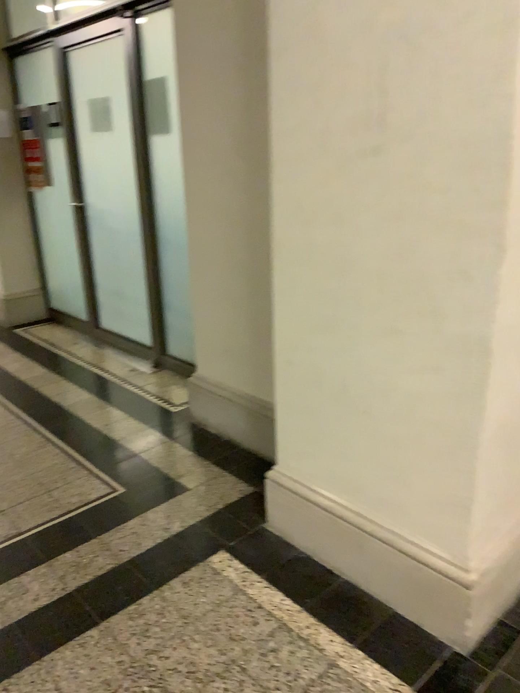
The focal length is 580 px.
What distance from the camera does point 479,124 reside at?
130 centimetres

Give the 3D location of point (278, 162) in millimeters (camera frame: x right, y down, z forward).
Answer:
(61, -539, 1758)

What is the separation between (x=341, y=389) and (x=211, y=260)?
1.18 metres

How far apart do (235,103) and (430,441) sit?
161 centimetres

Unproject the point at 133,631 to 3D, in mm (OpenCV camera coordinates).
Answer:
(-380, 879, 1733)

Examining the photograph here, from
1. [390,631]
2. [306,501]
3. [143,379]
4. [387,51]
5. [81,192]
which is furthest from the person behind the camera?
[81,192]

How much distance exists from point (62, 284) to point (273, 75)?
3.41 m

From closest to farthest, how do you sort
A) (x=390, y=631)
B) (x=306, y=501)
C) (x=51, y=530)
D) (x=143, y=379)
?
(x=390, y=631), (x=306, y=501), (x=51, y=530), (x=143, y=379)

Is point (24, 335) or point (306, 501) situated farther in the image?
point (24, 335)

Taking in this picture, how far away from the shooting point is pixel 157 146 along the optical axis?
3496 millimetres

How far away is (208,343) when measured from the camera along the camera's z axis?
290cm

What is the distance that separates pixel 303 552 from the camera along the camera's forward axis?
206 cm

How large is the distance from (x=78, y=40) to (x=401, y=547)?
3462 mm

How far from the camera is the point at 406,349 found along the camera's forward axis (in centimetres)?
159

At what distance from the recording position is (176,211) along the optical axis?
11.6 feet

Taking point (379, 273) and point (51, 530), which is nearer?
point (379, 273)

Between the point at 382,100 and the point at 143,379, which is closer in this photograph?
the point at 382,100

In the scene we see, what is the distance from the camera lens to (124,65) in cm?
349

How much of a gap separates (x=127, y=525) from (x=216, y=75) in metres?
1.87

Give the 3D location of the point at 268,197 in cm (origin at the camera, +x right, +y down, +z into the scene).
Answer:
(3, -46, 188)

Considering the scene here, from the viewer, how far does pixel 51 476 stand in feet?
8.57

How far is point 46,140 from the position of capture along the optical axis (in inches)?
166

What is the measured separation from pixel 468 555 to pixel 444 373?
53 centimetres
